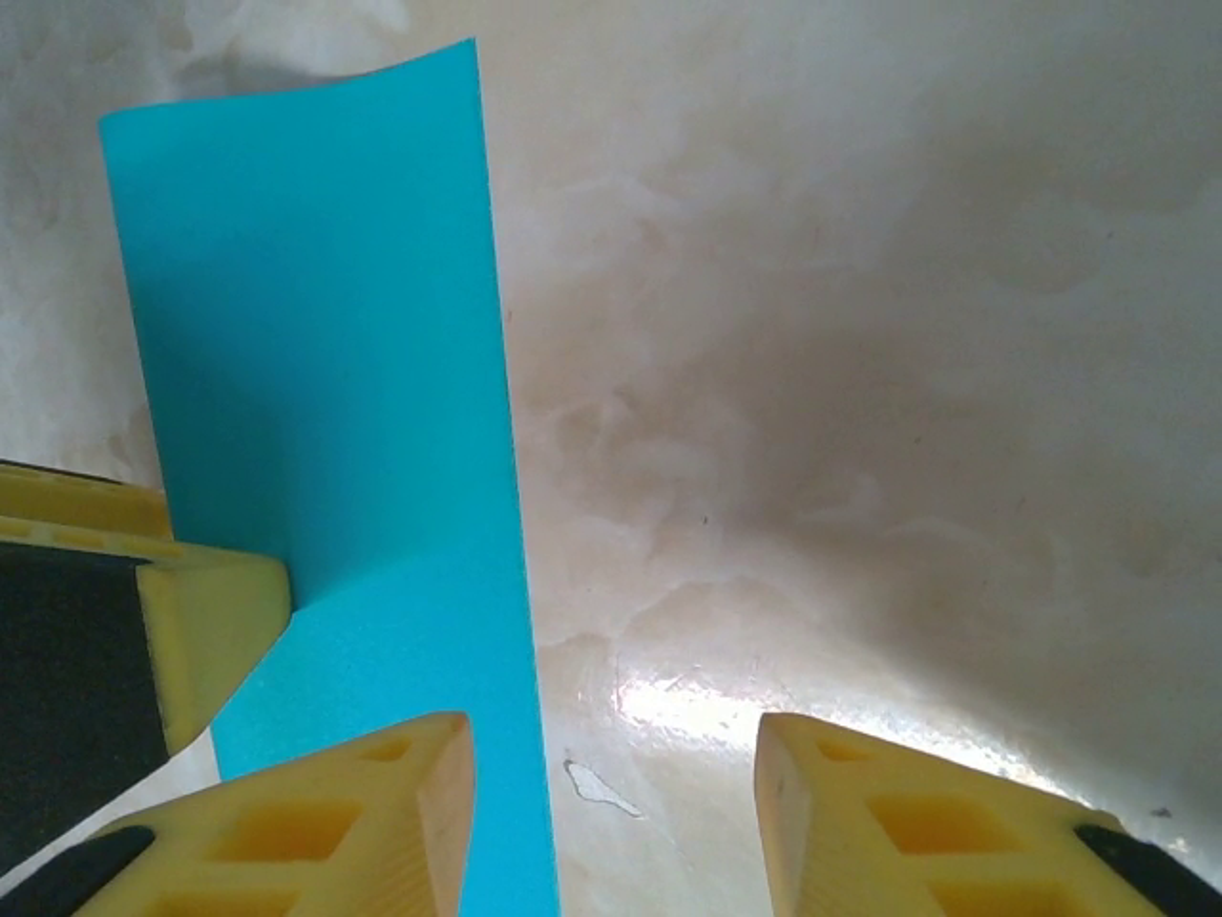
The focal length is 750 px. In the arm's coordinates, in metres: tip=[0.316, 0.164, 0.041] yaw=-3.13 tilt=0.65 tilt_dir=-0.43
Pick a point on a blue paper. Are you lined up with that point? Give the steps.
Blue paper: pixel (308, 230)
Going straight down, the gripper lands at: (729, 658)
Offset right in the image ≈ -0.090 m
Offset up in the image ≈ 0.071 m
Image right, in the arm's axes = (cos(yaw), sin(yaw)) = (cos(-3.13), sin(-3.13)) = (-1.000, -0.012)
Image up, in the arm's axes = (-sin(yaw), cos(yaw)) = (0.012, -1.000)
Move = offset right · image right + offset up · image up = -0.090 · (-1.000, -0.012) + 0.071 · (0.012, -1.000) = (0.091, -0.070) m
Goal = tip + move = (0.316, 0.164) + (0.091, -0.070) = (0.407, 0.094) m
Distance to move = √(0.091² + (-0.070)²) = 0.115 m
Lined up (within 0.02 m)? 0.115 ≥ 0.02, so no
